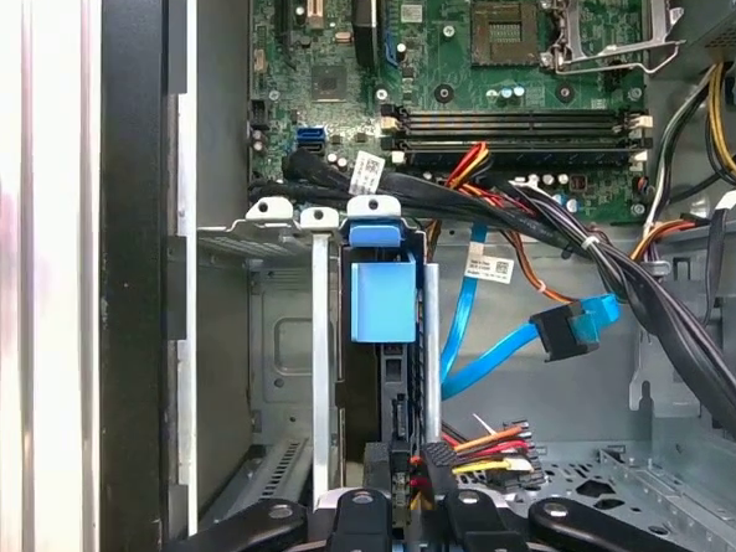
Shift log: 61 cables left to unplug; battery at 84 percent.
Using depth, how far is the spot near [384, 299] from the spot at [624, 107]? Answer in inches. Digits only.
8.8

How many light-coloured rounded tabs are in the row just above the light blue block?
There are three rounded tabs in the row.

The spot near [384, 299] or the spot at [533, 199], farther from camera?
spot at [533, 199]

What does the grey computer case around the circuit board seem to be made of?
It seems to be made of sheet metal.

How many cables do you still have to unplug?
61 cables

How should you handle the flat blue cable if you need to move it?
I should hold it by its black connector and move it gently, without pulling or sharply creasing the flat part.

